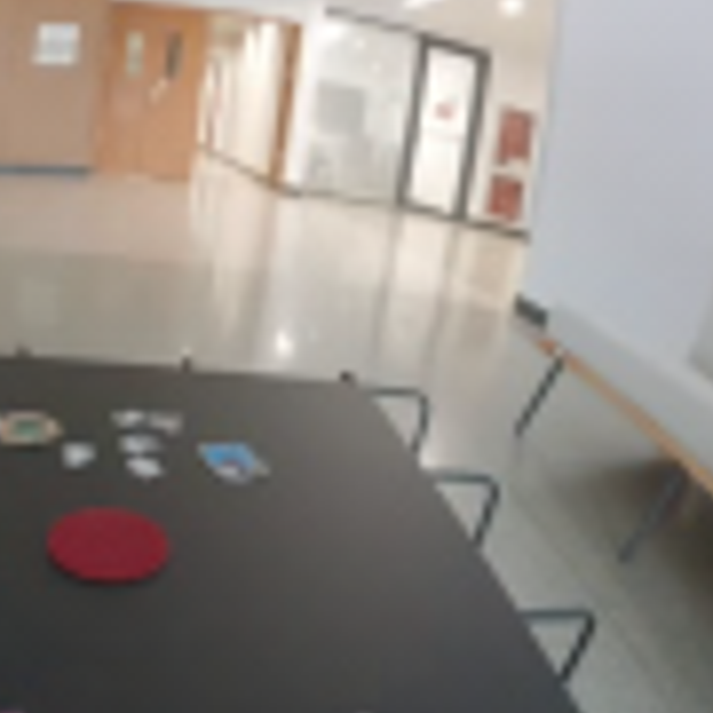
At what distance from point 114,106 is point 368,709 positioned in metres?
7.625

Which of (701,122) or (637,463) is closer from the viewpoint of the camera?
(637,463)

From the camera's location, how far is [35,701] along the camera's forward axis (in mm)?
311

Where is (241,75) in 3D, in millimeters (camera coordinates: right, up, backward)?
(-1118, 3188, -7274)

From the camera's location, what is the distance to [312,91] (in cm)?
709.8

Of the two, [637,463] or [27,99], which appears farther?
[27,99]

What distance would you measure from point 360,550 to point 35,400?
379mm

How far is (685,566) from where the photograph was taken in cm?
149.0

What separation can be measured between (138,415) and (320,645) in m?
0.360

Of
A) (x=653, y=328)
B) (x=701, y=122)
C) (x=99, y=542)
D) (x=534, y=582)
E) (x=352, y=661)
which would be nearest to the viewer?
(x=352, y=661)

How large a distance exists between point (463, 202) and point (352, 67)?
6.502 ft

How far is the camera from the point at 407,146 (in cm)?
760.0

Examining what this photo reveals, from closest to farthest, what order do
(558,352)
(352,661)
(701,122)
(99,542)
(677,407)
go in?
1. (352,661)
2. (99,542)
3. (677,407)
4. (558,352)
5. (701,122)

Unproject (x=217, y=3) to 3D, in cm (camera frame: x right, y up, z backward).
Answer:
(-127.8, 395.1, -685.9)

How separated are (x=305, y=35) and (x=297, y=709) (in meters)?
7.496

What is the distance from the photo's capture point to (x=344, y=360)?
257.2 centimetres

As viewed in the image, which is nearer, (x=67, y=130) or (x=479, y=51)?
(x=67, y=130)

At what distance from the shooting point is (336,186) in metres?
7.561

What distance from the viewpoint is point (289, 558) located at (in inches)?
20.20

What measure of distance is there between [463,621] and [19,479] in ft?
1.240

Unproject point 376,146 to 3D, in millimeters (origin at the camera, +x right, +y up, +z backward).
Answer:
(304, 2341, -7514)

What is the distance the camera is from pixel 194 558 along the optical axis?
481 millimetres

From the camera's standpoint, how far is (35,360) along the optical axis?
0.775 metres
